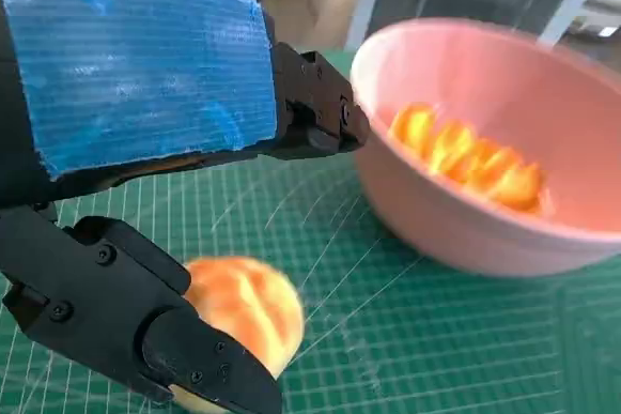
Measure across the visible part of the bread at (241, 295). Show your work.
True size ≈ 6.5 cm
Edges: (197, 259), (300, 343)
Size in pixels = sqrt((300 - 197)^2 + (343 - 259)^2) = 133 px
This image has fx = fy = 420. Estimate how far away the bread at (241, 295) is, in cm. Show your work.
Depth = focal length * true size / size in pixels = 420 * 6.5 / 133 = 20.5 cm
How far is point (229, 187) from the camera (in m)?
0.299
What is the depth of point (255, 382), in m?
0.104
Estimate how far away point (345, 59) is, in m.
0.435
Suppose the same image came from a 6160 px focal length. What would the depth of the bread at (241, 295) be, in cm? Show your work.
Depth = focal length * true size / size in pixels = 6160 * 6.5 / 133 = 301.1 cm
